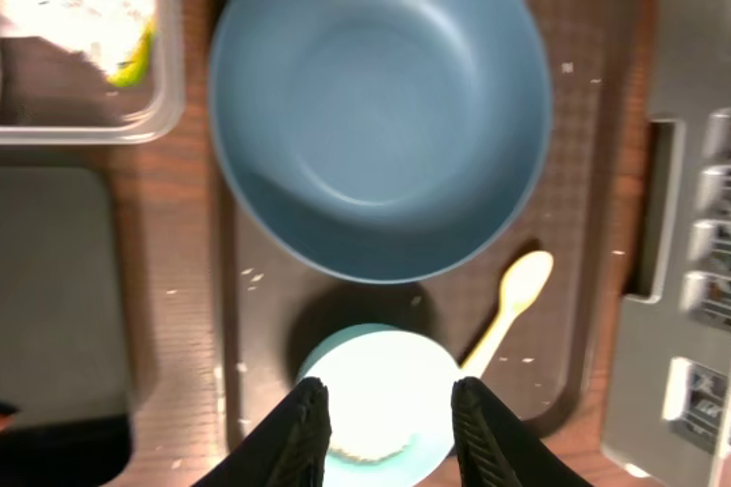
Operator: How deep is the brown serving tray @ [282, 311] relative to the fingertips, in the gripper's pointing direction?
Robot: 17.6 centimetres
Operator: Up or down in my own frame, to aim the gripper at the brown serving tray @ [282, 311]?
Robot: down
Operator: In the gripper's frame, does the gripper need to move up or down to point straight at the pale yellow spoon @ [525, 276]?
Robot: down
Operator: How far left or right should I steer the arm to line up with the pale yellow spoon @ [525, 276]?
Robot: 10.8 centimetres to the right
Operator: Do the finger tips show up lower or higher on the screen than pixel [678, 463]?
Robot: higher
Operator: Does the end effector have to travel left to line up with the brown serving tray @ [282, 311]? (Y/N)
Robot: Y
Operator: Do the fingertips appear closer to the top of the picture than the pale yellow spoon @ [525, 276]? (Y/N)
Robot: N
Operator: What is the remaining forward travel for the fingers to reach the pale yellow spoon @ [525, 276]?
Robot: 22.3 centimetres
